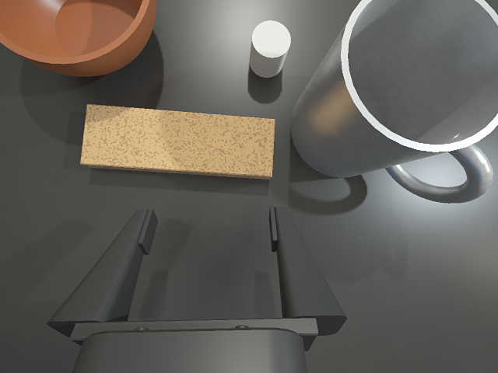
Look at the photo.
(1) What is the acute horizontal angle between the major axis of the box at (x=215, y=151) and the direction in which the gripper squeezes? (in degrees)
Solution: 5
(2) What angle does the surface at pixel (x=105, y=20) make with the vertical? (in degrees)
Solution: 90
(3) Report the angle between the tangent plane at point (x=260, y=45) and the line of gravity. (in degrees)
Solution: 90
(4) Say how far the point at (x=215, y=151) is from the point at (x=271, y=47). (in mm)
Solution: 81
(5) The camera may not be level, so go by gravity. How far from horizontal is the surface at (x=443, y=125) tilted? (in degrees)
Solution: 90
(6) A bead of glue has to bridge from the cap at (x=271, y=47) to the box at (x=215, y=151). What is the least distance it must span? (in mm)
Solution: 38
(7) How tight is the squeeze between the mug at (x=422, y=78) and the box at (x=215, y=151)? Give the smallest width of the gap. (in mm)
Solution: 15
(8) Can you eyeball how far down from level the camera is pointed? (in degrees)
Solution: 84
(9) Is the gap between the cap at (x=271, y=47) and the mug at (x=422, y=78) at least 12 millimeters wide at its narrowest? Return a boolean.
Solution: True
